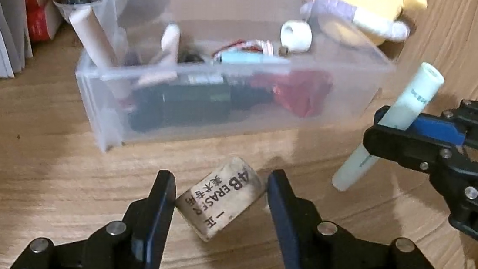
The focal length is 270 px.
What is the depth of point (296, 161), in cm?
21.5
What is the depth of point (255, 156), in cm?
21.4
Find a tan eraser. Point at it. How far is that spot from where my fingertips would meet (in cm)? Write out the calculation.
Where the fingertips would meet: at (222, 180), depth ~ 13.1 cm
Tan eraser: at (230, 189), depth ~ 12.0 cm
Forward = object depth - fingertip depth = 12.0 - 13.1 = -1.1 cm
Right of the fingertips ~ 0.4 cm
Down from the fingertips ~ 0.2 cm
Straight-line distance = sqrt(forward**2 + right**2 + down**2) = sqrt((-1.1)**2 + 0.4**2 + 0.2**2) = 1.2 cm
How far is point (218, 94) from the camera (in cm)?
18.2
